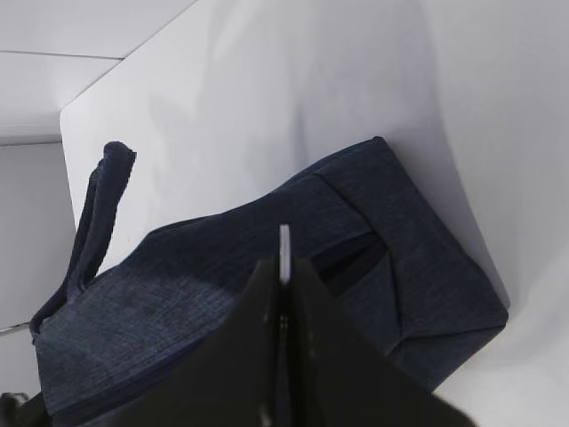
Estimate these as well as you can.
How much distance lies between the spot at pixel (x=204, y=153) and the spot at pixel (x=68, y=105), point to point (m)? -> ~0.487 metres
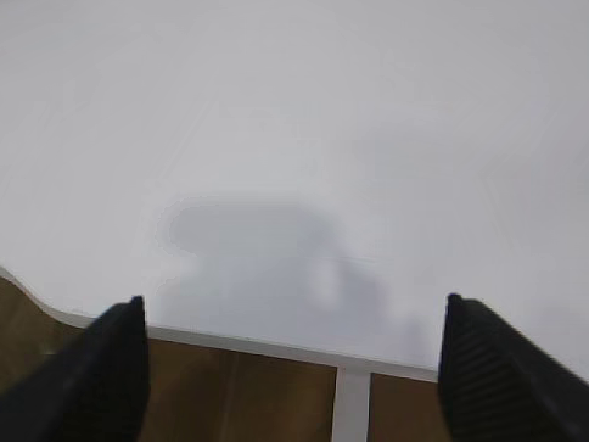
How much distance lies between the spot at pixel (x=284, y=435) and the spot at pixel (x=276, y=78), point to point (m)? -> ~0.890 metres
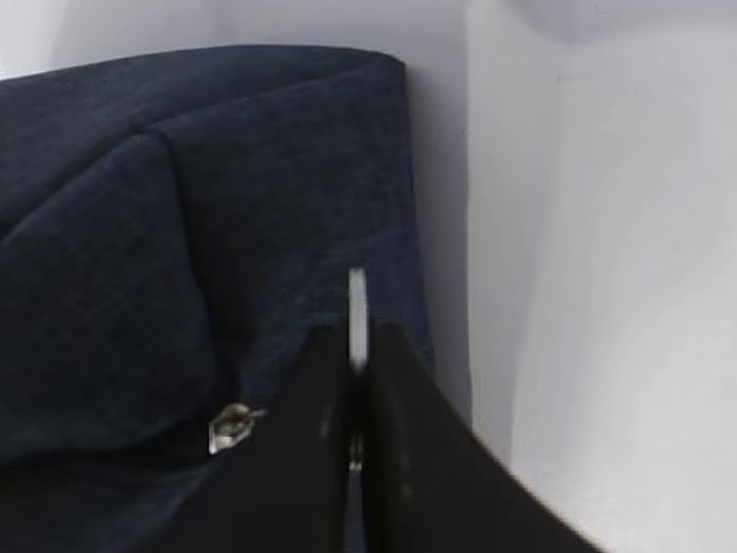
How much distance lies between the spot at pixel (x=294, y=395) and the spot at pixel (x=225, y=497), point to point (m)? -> ~0.021 metres
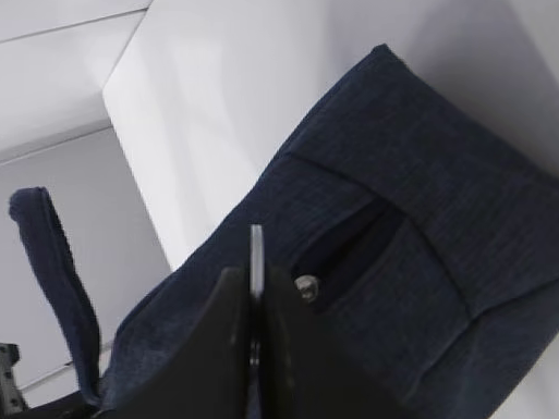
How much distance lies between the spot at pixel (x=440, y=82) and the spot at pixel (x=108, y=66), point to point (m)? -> ~0.572 metres
